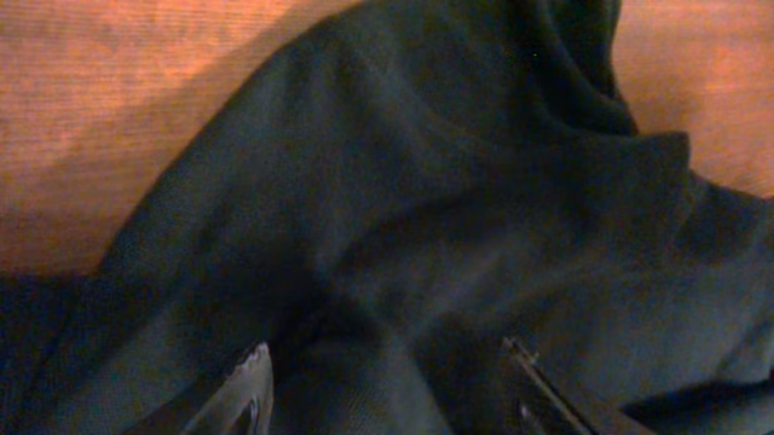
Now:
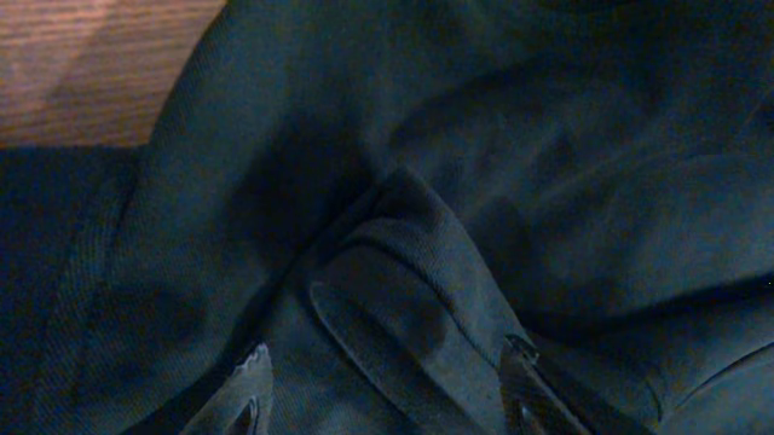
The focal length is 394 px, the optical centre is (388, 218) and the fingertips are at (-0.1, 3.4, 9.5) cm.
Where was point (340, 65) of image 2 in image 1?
[295, 193]
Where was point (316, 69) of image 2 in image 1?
[271, 197]
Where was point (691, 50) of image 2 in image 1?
[614, 185]
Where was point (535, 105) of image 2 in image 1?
[475, 230]
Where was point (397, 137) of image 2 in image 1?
[345, 260]
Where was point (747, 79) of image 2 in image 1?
[663, 213]
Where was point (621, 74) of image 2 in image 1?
[554, 204]
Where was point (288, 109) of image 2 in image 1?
[241, 237]
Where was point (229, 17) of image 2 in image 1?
[200, 146]
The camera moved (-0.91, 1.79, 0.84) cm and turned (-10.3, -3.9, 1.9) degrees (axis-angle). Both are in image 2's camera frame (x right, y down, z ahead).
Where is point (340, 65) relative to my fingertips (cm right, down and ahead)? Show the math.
Match in image 1: (295, 193)
Lens distortion: small
With the camera's turn undone = (295, 193) rotated by (10.3, 3.9, -1.9) degrees = (319, 124)
Shift in y = 124 - 65 = 59 px
Pixels from centre = 124 - 218 = -94 px
Depth = (focal length * move down - pixels from centre * move ahead) / shift = (394 * 1.79 - (-94) * 0.84) / 59 = (705.26 - (-78.96)) / 59 = 784.22 / 59 = 13.3 cm
Right of the camera = (x - centre x) * depth / focal length = (340 - 388) * 13.3 / 394 = -1.6 cm
Down from the camera = (y - centre y) * depth / focal length = (65 - 218) * 13.3 / 394 = -5.2 cm
Offset = (right, down, depth) - fingertips = (-1.6, -5.2, 13.3) - (-0.1, 3.4, 9.5) = (-1.5, -8.6, 3.8) cm
Between the fingers? no
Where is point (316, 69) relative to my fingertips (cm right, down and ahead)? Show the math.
Match in image 1: (271, 197)
Lens distortion: small
With the camera's turn undone = (271, 197) rotated by (10.3, 3.9, -1.9) degrees = (295, 129)
Shift in y = 129 - 69 = 60 px
Pixels from centre = 129 - 218 = -89 px
Depth = (focal length * move down - pixels from centre * move ahead) / shift = (394 * 1.79 - (-89) * 0.84) / 60 = (705.26 - (-74.76)) / 60 = 780.02 / 60 = 13.0 cm
Right of the camera = (x - centre x) * depth / focal length = (316 - 388) * 13.0 / 394 = -2.4 cm
Down from the camera = (y - centre y) * depth / focal length = (69 - 218) * 13.0 / 394 = -4.9 cm
Offset = (right, down, depth) - fingertips = (-2.4, -4.9, 13.0) - (-0.1, 3.4, 9.5) = (-2.3, -8.3, 3.5) cm
Between the fingers? no
